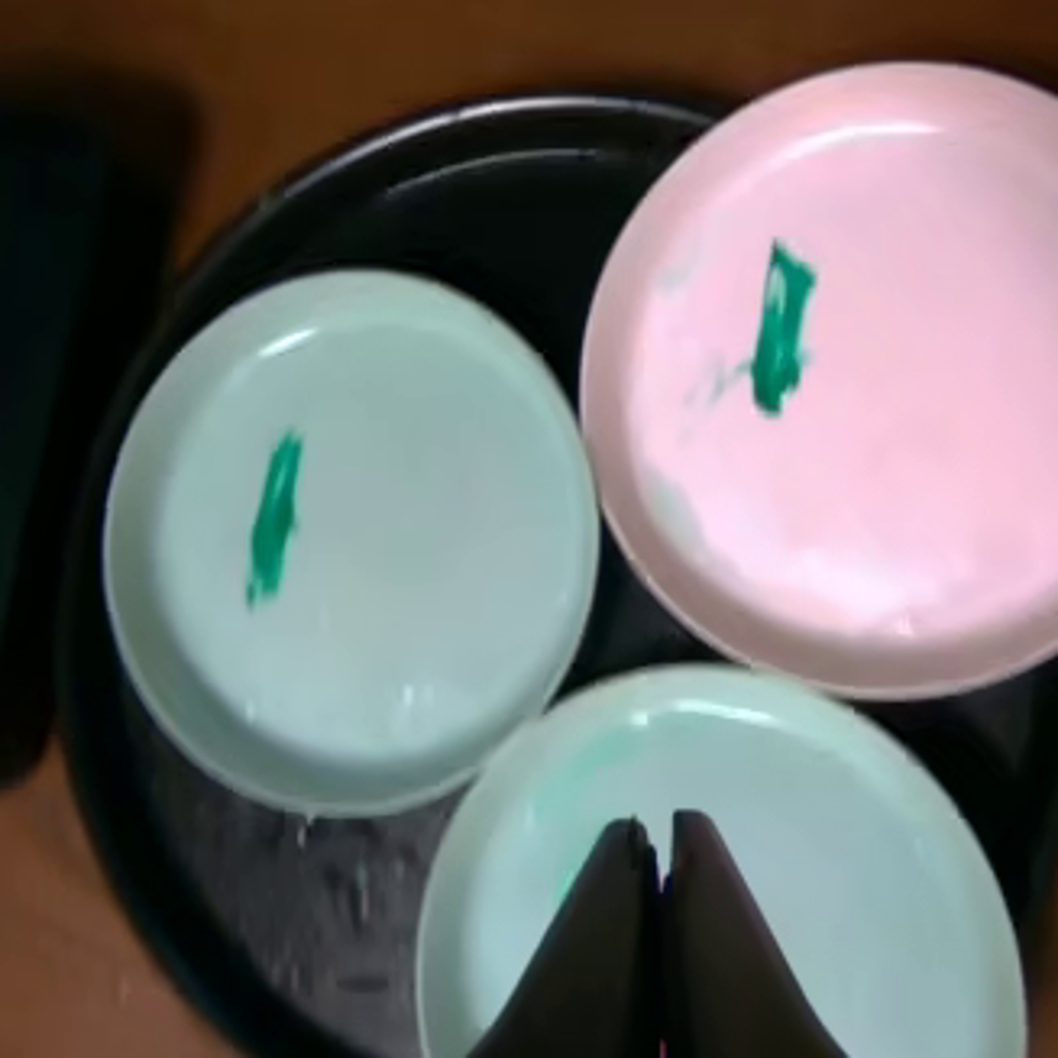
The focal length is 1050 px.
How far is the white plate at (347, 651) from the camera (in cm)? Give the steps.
Real size: about 18.4 cm
Edge pixels: (351, 273), (351, 813)
Size in pixels = 813 - 273 = 540 px
Distance from the camera = focal length * real size / size in pixels = 1050 * 18.4 / 540 = 35.8 cm
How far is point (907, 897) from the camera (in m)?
0.310
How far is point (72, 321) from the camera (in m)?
0.366
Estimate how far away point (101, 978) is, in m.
0.391
